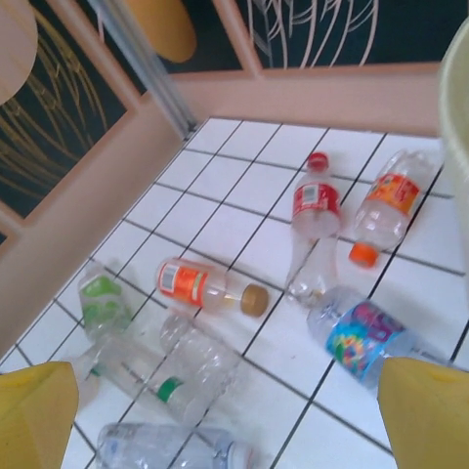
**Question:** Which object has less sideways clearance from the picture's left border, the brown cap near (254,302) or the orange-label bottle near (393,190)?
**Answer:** the brown cap

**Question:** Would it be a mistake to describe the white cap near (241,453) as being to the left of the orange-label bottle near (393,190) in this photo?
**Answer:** no

